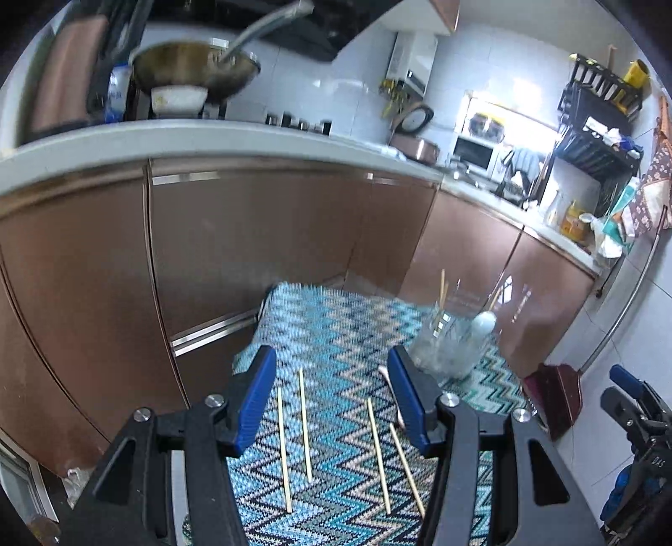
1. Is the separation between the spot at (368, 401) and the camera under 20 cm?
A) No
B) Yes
A
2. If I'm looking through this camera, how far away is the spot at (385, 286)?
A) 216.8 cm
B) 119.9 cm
B
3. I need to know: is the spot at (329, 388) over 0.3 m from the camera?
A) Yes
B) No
A
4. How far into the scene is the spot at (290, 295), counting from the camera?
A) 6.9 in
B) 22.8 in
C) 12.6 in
B
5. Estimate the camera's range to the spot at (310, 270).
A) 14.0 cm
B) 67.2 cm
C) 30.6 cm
B
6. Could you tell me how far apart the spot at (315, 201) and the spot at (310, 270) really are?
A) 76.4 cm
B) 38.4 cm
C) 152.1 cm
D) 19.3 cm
D
